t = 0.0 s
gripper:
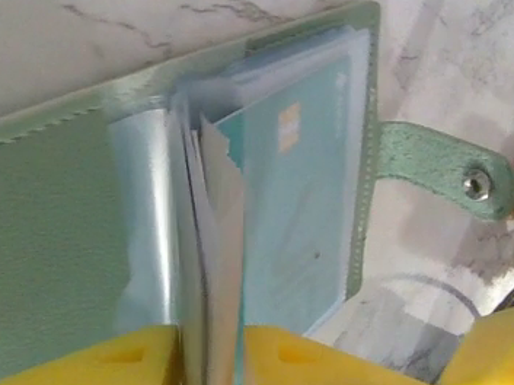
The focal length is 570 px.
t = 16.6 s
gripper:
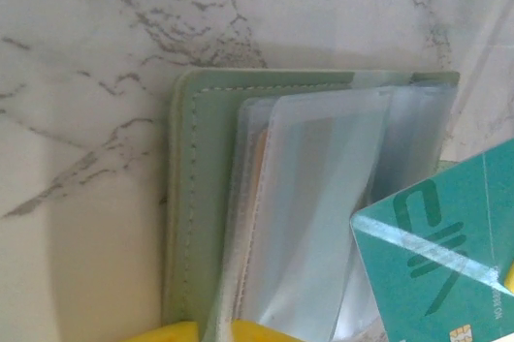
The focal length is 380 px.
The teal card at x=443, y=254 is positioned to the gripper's right.
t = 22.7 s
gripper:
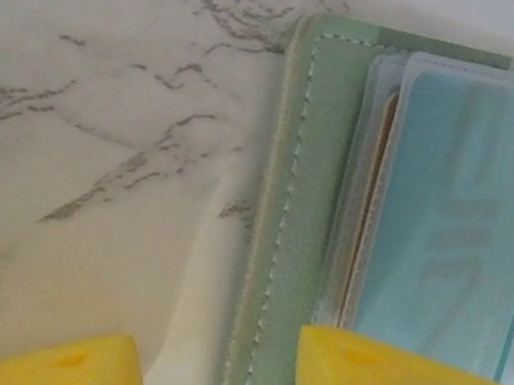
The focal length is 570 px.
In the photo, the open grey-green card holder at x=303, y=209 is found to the right of the gripper.
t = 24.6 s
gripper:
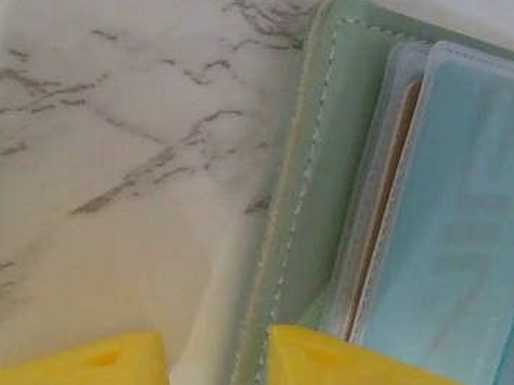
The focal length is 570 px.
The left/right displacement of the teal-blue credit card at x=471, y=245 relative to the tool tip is 48 mm right.
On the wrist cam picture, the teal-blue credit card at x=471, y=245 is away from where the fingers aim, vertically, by 10 mm up.
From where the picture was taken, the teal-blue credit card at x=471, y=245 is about 105 mm away.
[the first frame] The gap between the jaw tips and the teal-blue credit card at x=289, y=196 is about 58 mm.
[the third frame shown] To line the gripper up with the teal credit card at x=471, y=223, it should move 50 mm right and 11 mm up.
